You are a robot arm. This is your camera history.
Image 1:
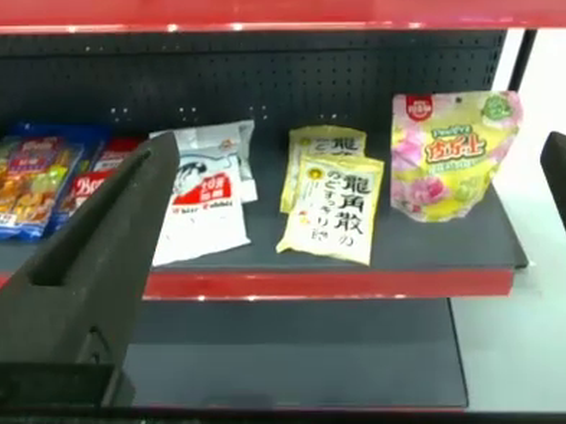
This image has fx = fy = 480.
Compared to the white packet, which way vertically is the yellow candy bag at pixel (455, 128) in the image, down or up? up
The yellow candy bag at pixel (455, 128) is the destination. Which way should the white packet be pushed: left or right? right
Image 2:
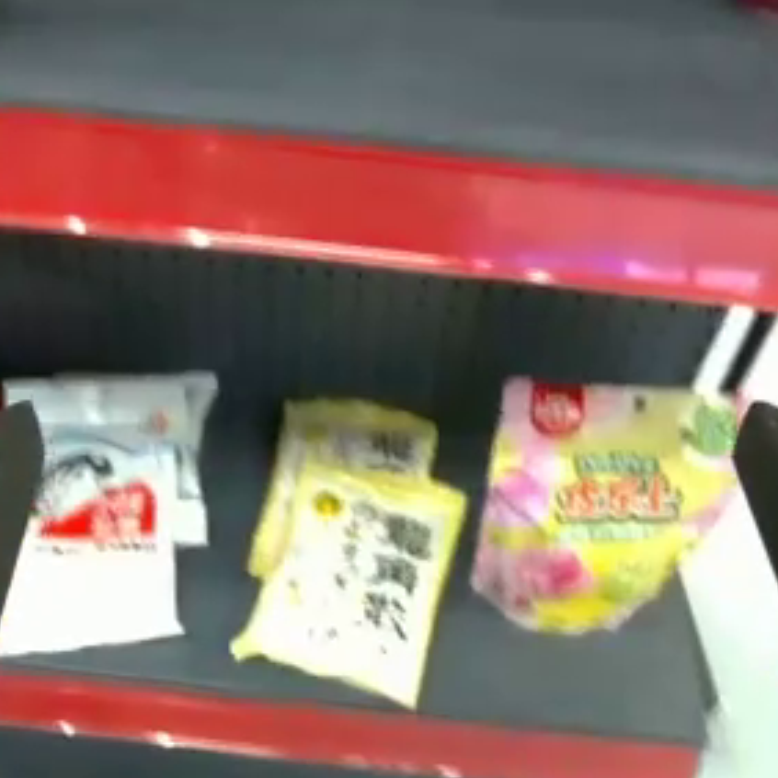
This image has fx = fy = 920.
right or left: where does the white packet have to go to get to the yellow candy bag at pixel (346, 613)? right
